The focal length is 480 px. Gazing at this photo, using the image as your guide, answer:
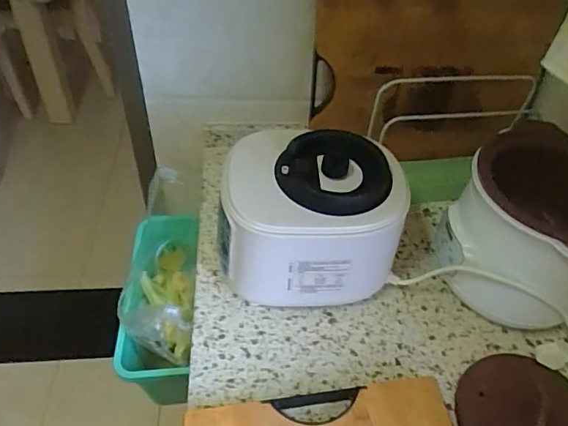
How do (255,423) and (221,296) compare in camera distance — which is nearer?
(255,423)

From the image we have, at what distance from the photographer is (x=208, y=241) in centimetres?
73.1

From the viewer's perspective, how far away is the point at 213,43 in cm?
75.6

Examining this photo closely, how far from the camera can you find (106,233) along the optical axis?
214.0 centimetres

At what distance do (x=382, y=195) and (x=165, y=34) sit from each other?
1.426ft

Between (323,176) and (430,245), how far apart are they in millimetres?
249

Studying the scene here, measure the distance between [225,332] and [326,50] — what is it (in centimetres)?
44.1

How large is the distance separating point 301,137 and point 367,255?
173 mm

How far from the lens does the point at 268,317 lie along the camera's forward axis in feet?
2.105

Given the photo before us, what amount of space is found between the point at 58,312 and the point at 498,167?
1.414 meters

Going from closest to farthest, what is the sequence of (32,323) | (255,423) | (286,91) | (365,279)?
1. (255,423)
2. (365,279)
3. (286,91)
4. (32,323)

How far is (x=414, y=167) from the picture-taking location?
2.716 ft

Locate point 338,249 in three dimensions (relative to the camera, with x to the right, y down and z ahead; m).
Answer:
(0.064, 0.043, 0.557)

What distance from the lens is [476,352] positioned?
61.8cm

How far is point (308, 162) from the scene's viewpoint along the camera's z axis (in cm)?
59.6

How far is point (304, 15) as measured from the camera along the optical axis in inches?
28.92

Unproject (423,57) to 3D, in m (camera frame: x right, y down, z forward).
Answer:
(0.219, -0.244, 0.741)

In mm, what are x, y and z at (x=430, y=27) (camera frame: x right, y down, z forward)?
(222, -280, 713)

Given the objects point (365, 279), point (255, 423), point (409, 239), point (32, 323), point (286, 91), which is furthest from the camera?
point (32, 323)

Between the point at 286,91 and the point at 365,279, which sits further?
the point at 286,91

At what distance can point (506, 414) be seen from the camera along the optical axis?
0.538 metres

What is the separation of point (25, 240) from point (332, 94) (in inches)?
70.84

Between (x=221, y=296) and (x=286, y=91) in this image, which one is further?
(x=286, y=91)
